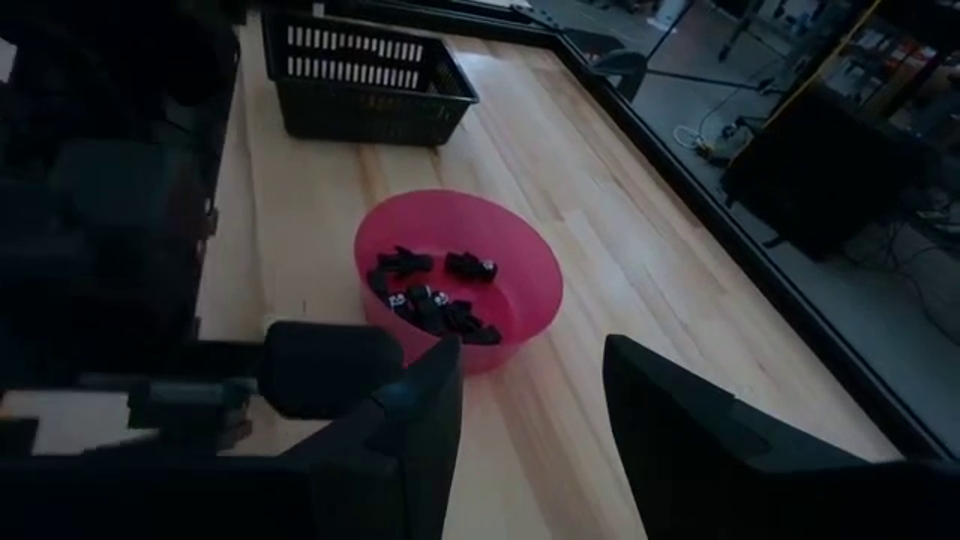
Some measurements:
Q1. Please tell me the depth of the pink bowl at [458, 285] as seen from the camera.
(A) 318 mm (B) 514 mm
A1. (A) 318 mm

Q2. Is the pink bowl at [458, 285] on the left or right of the gripper as seen in the photo?
(A) left (B) right
A2. (A) left

